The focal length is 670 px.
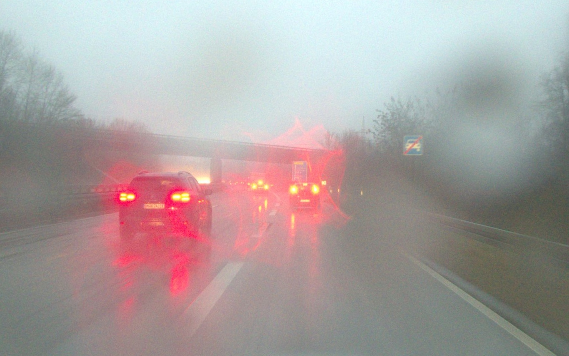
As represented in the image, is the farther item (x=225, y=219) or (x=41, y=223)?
(x=41, y=223)

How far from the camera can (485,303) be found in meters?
8.62

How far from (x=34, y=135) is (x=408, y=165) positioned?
12.4 meters

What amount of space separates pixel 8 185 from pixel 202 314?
16763 millimetres

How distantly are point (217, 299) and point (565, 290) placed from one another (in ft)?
15.2

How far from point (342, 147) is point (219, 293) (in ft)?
43.4

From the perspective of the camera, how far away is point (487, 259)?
40.6 ft

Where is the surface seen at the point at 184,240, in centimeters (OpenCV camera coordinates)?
(-223, 132, 1518)

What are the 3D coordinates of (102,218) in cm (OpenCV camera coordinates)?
(-400, 84, 1506)

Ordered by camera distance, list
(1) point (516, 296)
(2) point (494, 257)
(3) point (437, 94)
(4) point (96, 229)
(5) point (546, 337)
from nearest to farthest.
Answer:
(5) point (546, 337) → (1) point (516, 296) → (2) point (494, 257) → (4) point (96, 229) → (3) point (437, 94)

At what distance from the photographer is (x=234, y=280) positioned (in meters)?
10.4

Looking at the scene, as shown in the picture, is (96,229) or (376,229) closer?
(96,229)

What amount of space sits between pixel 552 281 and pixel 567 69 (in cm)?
1487

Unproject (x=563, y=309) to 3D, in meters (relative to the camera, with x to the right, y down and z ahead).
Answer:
(3.33, 1.50, 7.83)

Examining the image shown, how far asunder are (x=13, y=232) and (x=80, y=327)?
1688cm

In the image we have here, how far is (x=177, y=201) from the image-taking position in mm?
15084

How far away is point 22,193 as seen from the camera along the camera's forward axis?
74.5 ft

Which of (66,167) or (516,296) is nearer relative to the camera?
(516,296)

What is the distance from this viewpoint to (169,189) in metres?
15.0

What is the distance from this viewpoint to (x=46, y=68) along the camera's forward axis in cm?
2283

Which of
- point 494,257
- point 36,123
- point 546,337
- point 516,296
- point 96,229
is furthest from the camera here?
point 36,123

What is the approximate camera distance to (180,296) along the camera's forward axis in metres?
15.0

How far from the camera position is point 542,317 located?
7.55m
